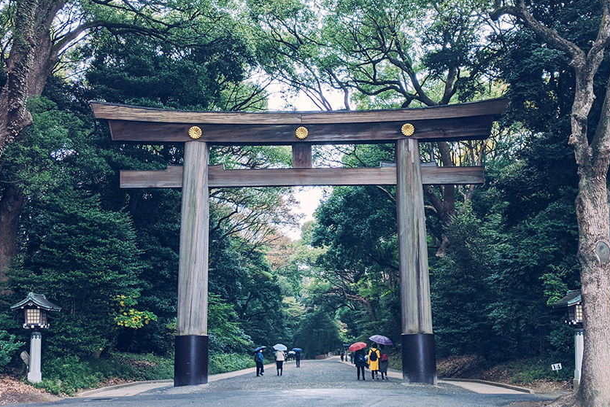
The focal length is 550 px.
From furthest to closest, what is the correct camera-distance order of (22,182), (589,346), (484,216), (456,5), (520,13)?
(484,216), (456,5), (22,182), (520,13), (589,346)

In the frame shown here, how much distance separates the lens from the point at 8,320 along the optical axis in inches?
595

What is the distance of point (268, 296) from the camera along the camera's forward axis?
138ft

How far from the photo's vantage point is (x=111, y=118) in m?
14.6

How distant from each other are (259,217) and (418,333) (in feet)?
72.0

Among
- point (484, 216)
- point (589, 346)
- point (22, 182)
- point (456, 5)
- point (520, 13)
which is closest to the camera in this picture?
point (589, 346)

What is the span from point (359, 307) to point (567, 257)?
108 feet

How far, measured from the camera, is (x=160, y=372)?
20.9m

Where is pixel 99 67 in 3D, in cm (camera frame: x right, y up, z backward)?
(-847, 561, -2277)

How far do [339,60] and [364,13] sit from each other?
2532 millimetres

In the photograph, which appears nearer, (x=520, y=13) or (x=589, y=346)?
(x=589, y=346)

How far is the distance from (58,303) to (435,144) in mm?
18320

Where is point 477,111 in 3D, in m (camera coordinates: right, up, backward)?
(4.61, 2.46, -14.73)

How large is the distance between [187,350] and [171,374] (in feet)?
28.7

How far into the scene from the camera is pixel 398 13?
20.9 metres

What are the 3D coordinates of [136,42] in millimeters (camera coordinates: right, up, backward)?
(-6855, 6528, -22404)

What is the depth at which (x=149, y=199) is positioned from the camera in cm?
2306

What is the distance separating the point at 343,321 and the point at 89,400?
46097mm

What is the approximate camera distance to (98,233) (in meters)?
17.0

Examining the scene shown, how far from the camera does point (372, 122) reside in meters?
15.0

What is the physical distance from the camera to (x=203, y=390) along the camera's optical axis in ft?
41.0

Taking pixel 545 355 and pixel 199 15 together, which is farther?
pixel 199 15

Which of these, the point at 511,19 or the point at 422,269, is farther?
the point at 511,19
